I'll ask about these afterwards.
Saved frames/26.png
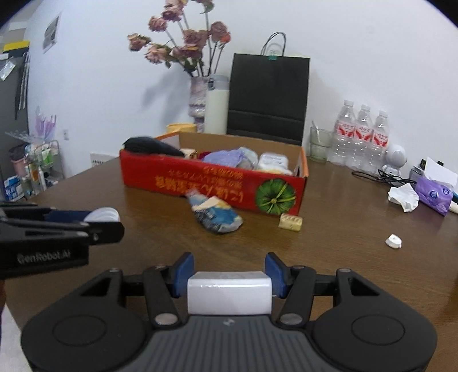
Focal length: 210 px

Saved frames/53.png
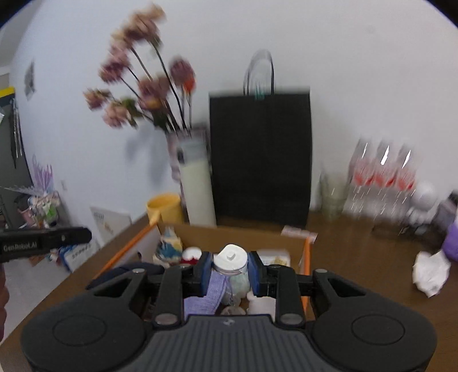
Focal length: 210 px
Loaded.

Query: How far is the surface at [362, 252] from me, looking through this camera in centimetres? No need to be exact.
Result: 41
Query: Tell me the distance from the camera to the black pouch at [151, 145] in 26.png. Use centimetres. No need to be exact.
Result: 33
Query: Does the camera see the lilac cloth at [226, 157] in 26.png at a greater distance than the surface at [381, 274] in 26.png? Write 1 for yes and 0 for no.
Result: 1
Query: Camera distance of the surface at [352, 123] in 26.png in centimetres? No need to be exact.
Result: 58
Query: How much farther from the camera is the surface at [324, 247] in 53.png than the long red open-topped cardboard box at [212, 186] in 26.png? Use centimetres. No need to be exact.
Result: 13
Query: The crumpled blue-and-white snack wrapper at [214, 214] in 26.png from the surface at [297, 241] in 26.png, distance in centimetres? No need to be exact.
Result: 11
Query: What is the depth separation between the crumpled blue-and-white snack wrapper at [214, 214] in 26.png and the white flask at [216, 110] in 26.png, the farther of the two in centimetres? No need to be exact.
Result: 26
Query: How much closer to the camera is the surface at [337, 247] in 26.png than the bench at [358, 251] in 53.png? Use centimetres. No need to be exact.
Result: 15
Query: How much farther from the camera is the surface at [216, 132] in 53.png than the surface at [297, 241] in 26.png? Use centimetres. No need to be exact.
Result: 20
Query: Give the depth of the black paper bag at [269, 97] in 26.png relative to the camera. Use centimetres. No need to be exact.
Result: 58
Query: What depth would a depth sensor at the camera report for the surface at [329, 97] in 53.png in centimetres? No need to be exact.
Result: 43
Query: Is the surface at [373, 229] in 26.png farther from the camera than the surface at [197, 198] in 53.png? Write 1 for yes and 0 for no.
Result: 0
